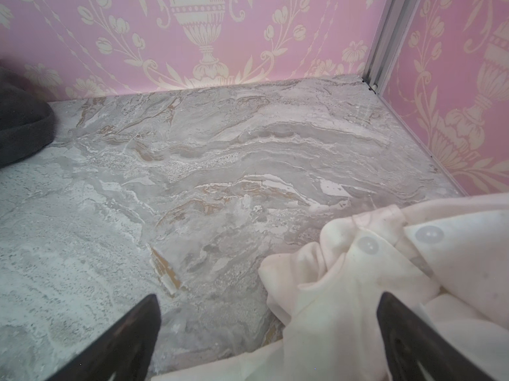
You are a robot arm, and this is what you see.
Q1. How far past the fingertips, in the pointing direction, is the button located at (x=367, y=242) in millimeters? Answer in a sentence.
A1. The forward distance from the fingertips along the gripper's axis to the button located at (x=367, y=242) is 41 mm.

Q2. If you want to line up with the button located at (x=367, y=242), is it a left or a right move? Answer in a sentence.
A2. Horizontally, the button located at (x=367, y=242) is offset from the gripper to the right.

